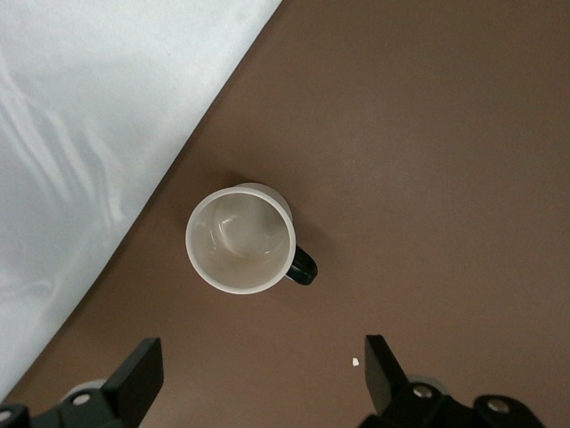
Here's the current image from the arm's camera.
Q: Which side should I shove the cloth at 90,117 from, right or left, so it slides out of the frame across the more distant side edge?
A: Left.
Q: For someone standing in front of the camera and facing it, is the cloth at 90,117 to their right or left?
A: Right.
